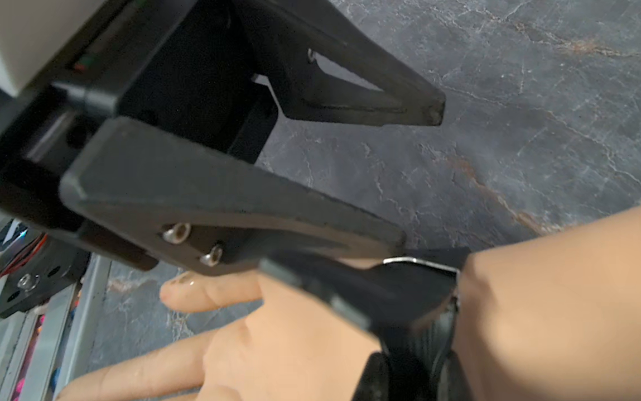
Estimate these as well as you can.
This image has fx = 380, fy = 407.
Operator: Does the gap between the lens and pixel (452, 4) exceed 20 cm?
Robot: yes
Operator: what depth is pixel (39, 316) at
(in cm) Tell me briefly.
Robot: Roughly 33.0 cm from the viewpoint.
Operator: What distance separates pixel (92, 186) from pixel (452, 4) (cm)? Tell me briefly.
Robot: approx 26.6 cm
